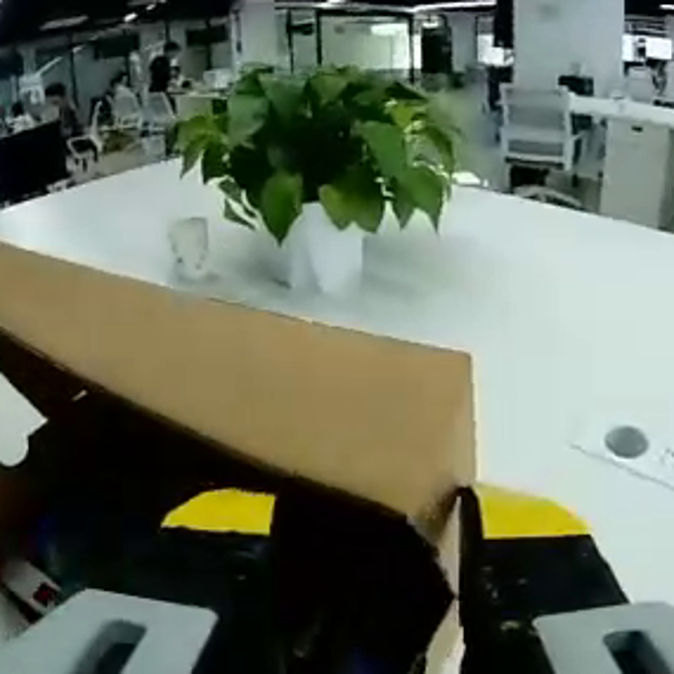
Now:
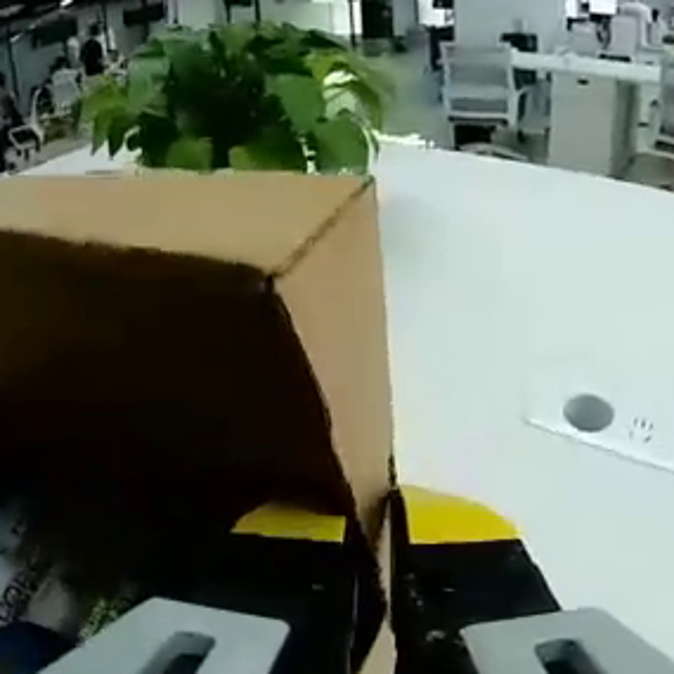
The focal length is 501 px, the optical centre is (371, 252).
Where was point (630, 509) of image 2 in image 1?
[658, 525]
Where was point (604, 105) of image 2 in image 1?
[657, 152]
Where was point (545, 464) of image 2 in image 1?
[587, 483]
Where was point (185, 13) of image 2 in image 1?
[248, 36]
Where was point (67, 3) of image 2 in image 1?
[131, 18]
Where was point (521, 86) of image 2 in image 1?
[577, 130]
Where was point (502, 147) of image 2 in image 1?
[556, 190]
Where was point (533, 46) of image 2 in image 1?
[589, 89]
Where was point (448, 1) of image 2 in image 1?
[508, 40]
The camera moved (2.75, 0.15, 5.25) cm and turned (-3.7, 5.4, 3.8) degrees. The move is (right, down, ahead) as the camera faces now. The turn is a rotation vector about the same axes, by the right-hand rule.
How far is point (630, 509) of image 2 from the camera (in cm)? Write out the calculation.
Match in image 1: (658, 525)
Lens distortion: too large to triangulate
Depth by eye ≈ 26.1 cm
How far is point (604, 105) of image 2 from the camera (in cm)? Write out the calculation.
Match in image 1: (657, 152)
Lens distortion: too large to triangulate
Depth by eye ≈ 258.8 cm
